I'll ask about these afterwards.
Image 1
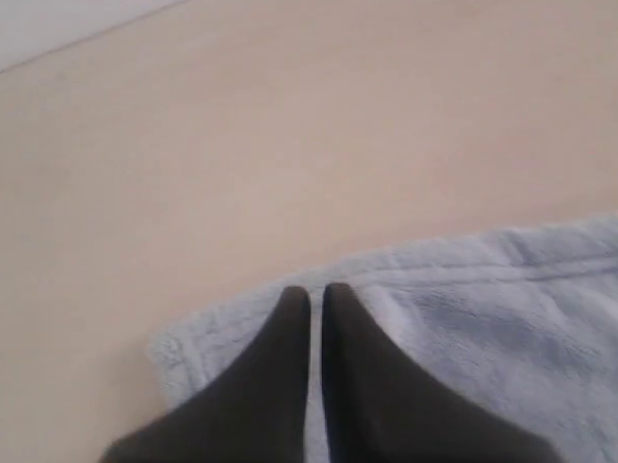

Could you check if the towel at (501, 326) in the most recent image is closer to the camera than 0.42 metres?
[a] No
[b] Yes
[b]
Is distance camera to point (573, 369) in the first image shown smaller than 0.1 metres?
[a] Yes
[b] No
[b]
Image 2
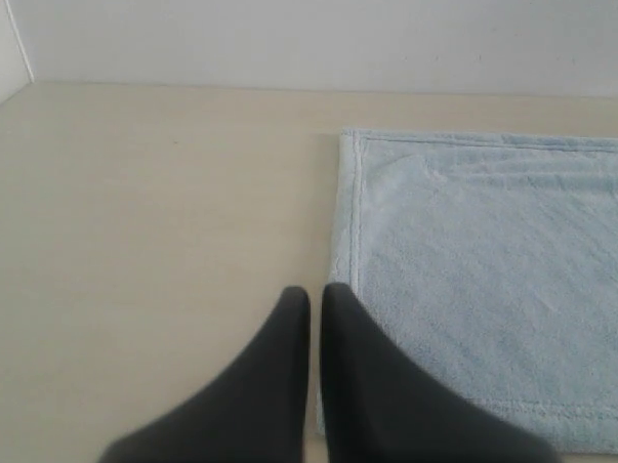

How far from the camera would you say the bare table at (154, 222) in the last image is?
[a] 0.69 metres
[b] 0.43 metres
[b]
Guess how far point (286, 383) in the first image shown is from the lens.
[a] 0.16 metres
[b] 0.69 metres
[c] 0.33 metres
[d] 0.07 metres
[d]
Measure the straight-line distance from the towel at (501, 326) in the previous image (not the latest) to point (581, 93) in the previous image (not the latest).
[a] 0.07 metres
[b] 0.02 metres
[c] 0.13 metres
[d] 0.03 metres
[c]
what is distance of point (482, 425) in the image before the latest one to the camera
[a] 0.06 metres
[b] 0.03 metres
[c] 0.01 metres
[a]
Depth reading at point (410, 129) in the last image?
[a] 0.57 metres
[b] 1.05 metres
[a]
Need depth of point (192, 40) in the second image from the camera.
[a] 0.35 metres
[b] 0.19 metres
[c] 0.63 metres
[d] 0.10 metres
[c]
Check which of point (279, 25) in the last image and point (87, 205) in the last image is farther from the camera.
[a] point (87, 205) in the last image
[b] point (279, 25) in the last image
[b]
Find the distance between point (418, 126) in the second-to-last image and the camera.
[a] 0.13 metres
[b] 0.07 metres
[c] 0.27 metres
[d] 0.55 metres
[c]
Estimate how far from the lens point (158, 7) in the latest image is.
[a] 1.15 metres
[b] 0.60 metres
[b]
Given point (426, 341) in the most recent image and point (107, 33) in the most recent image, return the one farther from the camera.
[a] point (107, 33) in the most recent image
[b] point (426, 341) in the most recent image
[a]
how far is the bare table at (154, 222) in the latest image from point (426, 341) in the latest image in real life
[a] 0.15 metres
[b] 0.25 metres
[b]
